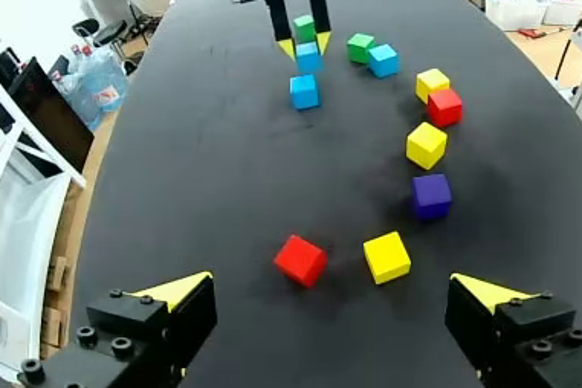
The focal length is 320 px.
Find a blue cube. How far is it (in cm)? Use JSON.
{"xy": [303, 84], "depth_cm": 39.0}
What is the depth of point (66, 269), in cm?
111.7
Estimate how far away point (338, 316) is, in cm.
24.8
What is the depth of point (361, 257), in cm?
27.8
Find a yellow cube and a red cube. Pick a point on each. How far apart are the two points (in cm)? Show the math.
Yellow cube: pixel (387, 257), depth ~ 24.6 cm
Red cube: pixel (300, 260), depth ~ 25.4 cm
Gap in the image plane ~ 7.0 cm
Depth gap = 25.4 - 24.6 = 0.8 cm
Total distance = sqrt(gap in the image plane**2 + depth gap**2) = sqrt(7.0**2 + 0.8**2) = 7.0 cm
